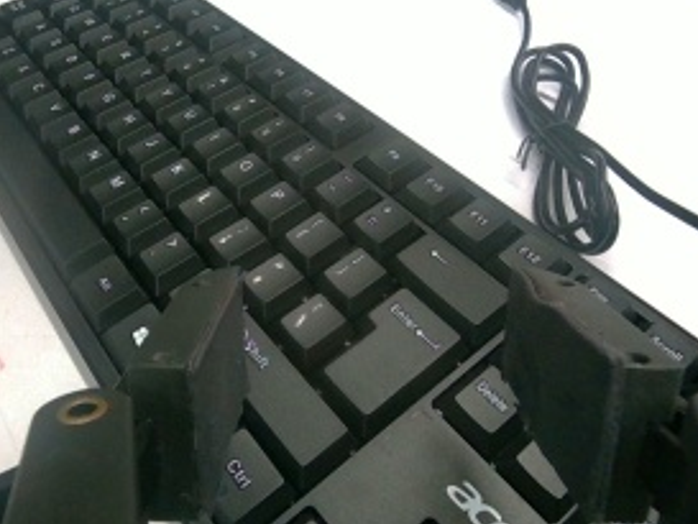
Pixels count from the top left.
- How far away does the surface at [689, 70] sit from the point where this was shot (metres)?
- about 0.262 metres
- How far away does the surface at [57, 359] sit from the point where this was shot (metres)?
- about 0.166 metres
- How far away does the surface at [392, 149] sit from the point where this was shot (metres)?
- about 0.190 metres
